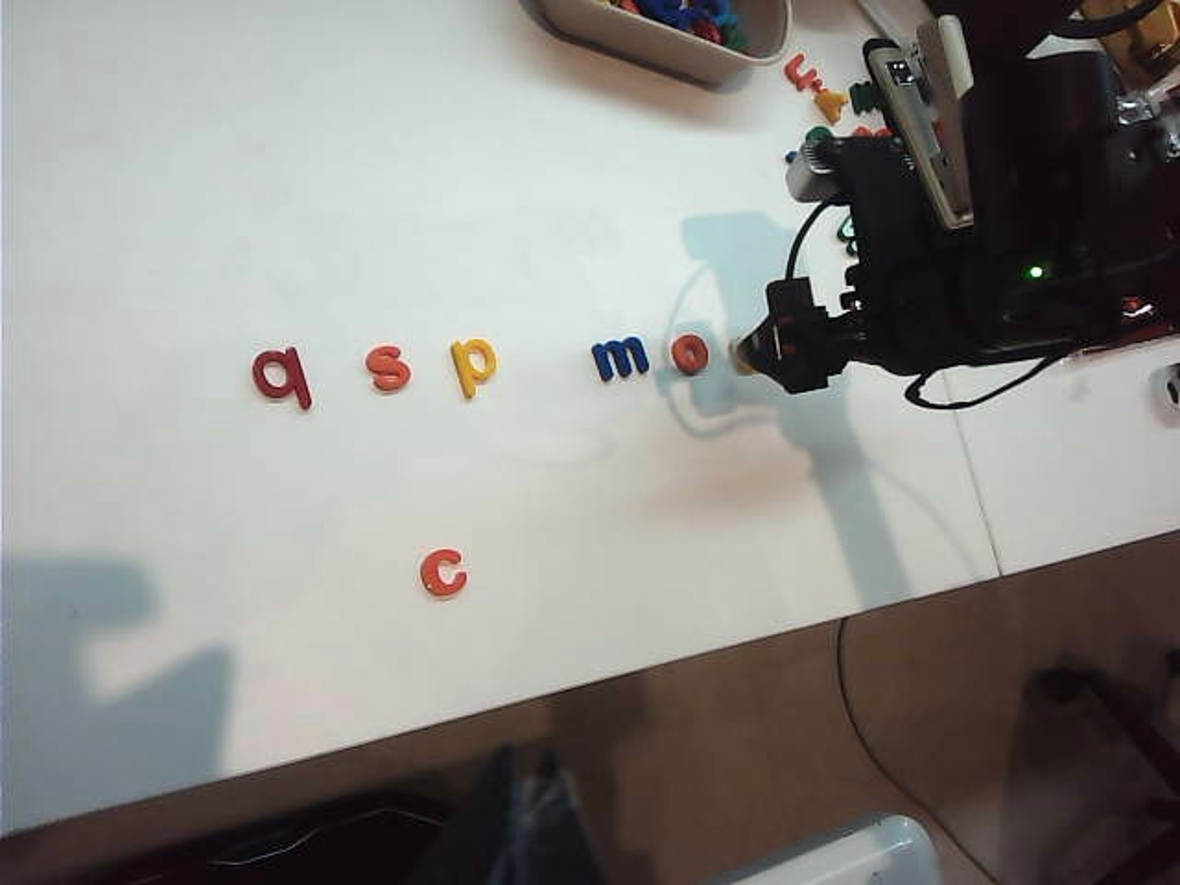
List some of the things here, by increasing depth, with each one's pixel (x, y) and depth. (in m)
1. yellow letter p: [469, 375], 0.464 m
2. blue letter m: [613, 356], 0.509 m
3. red letter o: [688, 353], 0.534 m
4. beige plastic bin: [694, 70], 0.583 m

